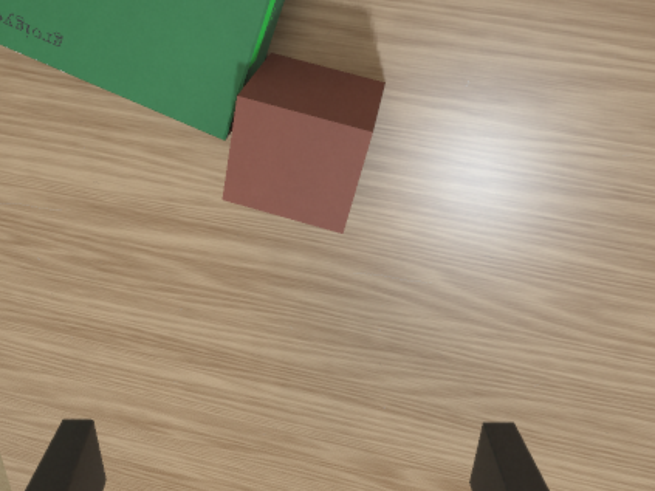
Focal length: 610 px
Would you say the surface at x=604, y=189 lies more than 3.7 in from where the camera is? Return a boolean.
true
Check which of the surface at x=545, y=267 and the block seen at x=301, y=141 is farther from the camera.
surface at x=545, y=267
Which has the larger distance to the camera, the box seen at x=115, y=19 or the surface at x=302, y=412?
surface at x=302, y=412
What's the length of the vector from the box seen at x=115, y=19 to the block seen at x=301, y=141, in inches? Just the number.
2.7
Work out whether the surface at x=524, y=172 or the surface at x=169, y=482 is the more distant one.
surface at x=169, y=482
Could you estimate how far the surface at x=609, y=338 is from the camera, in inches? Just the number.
10.1
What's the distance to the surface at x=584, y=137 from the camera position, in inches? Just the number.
8.3
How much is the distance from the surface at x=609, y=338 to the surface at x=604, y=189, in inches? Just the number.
2.7
